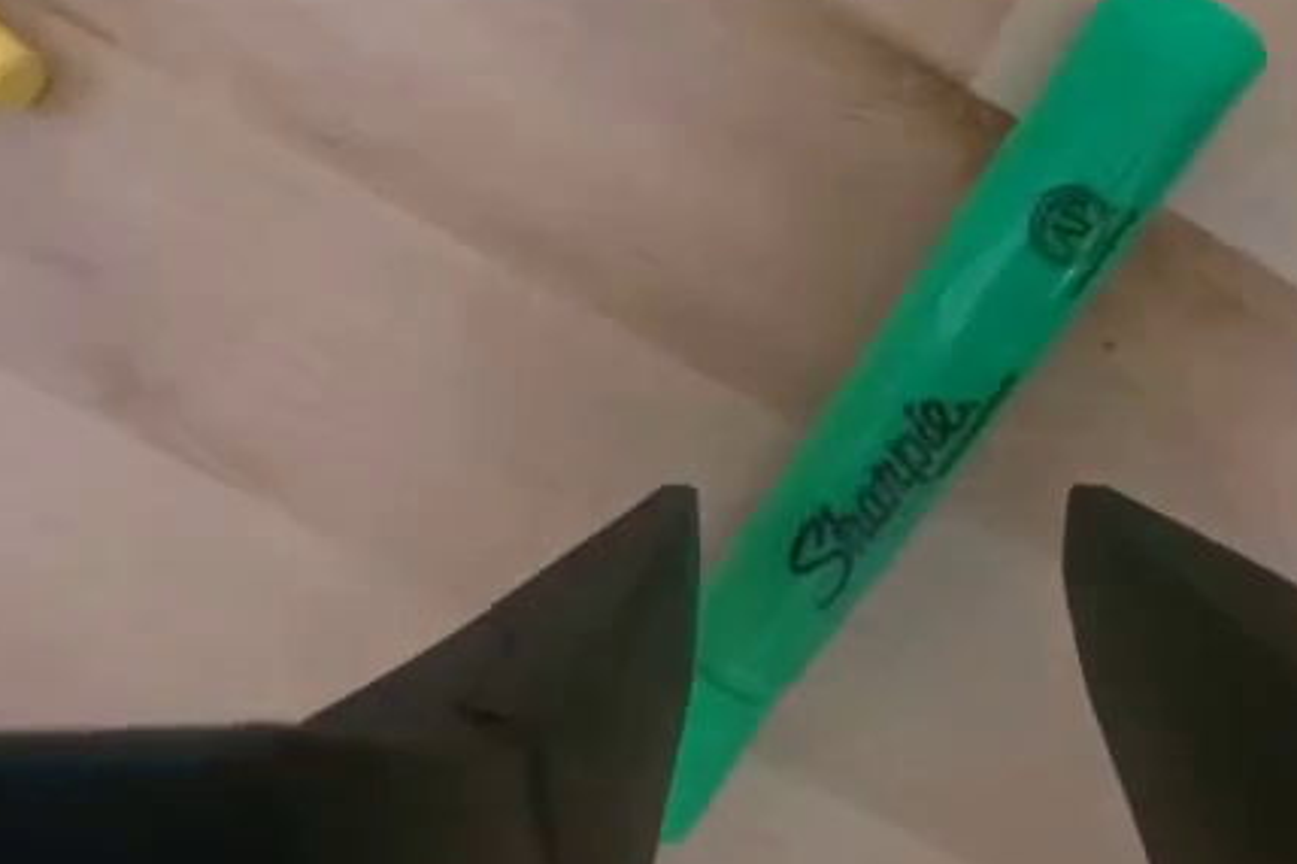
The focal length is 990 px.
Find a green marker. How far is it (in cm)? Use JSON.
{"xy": [1165, 56], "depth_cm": 10.2}
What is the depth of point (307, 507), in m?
0.137
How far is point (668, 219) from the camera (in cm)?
12.4
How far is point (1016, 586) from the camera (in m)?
0.137
